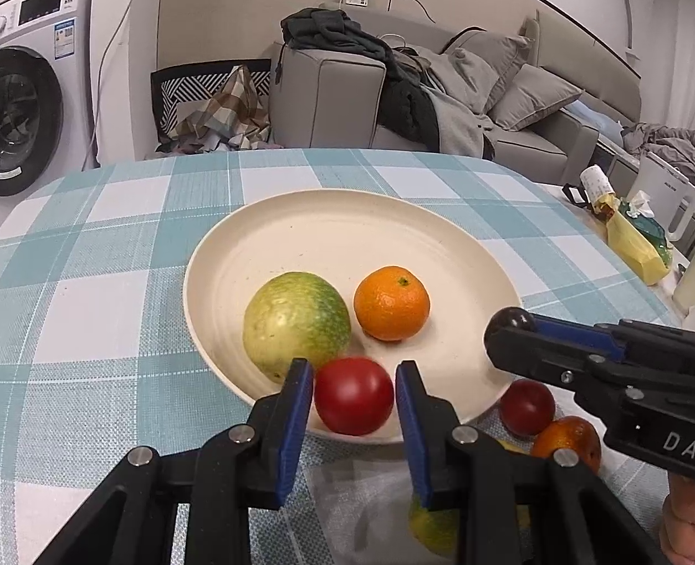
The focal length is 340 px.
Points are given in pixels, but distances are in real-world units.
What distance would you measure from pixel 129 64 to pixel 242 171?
81.9cm

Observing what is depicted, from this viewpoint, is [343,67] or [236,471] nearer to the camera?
[236,471]

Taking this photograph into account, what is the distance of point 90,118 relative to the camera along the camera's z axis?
0.716m

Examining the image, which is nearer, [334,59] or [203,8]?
[334,59]

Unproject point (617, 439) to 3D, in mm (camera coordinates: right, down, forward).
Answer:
(84, 50, 73)

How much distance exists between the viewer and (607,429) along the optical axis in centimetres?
7.8

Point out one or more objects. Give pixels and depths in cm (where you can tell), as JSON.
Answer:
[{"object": "washing machine", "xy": [9, 110]}, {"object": "red fruit", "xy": [527, 406], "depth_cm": 14.0}, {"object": "cream plate", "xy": [340, 232], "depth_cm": 25.3}, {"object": "dark plum", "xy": [508, 321], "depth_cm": 14.4}, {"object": "orange fruit", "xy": [568, 441], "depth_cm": 11.5}, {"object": "green citrus", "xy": [432, 529], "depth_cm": 9.0}]

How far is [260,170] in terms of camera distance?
1.089 ft

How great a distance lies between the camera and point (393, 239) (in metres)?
0.256

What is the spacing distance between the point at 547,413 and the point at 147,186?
36.5 cm

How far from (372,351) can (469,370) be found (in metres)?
0.055

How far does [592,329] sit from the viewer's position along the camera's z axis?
5.18 inches

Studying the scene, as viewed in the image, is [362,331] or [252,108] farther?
[252,108]

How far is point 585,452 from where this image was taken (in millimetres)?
110

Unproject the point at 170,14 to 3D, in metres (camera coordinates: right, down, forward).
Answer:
(-0.737, -1.103, 0.935)

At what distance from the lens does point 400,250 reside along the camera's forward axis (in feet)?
0.820

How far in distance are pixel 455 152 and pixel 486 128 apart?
250 millimetres

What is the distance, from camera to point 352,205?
0.262 meters
